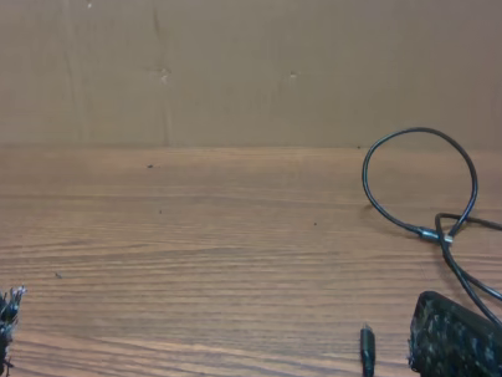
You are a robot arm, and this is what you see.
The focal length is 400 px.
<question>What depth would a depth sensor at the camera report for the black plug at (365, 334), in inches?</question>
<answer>About 12.0 inches</answer>
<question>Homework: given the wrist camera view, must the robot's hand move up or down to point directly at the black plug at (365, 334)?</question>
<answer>Down</answer>
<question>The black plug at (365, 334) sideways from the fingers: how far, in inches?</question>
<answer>Right 4.4 inches</answer>
